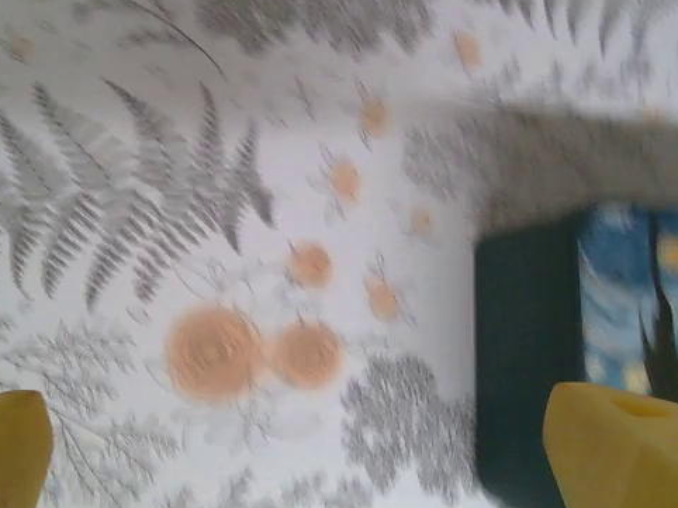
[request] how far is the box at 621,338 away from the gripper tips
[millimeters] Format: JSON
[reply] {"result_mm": 147}
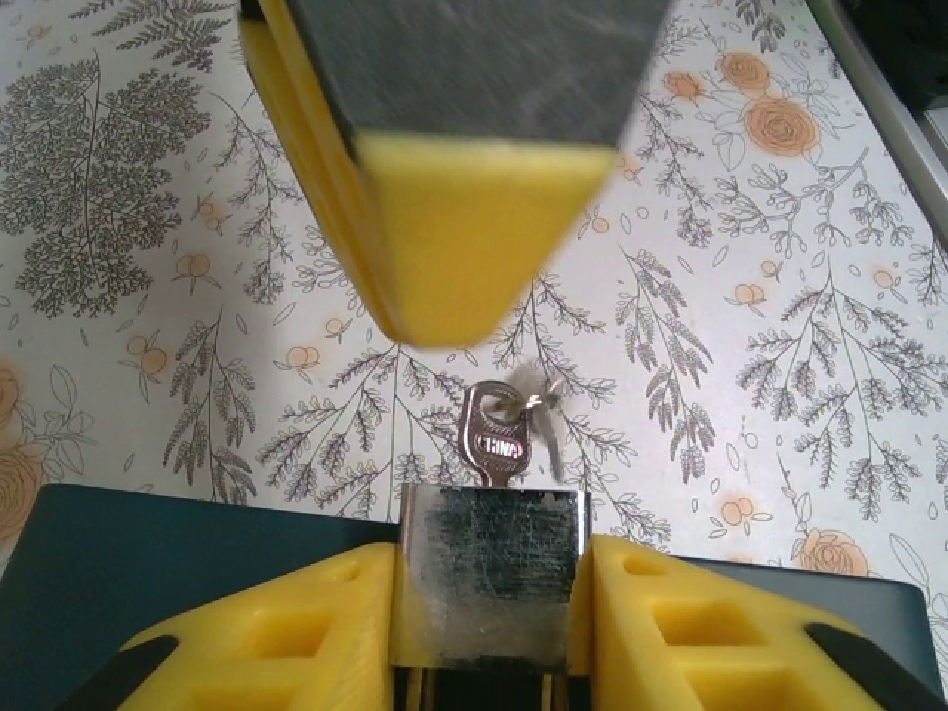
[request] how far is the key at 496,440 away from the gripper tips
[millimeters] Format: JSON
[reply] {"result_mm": 21}
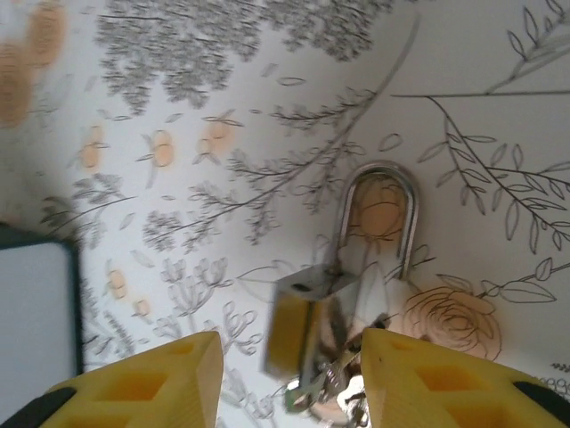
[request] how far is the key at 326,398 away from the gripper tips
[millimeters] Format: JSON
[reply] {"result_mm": 39}
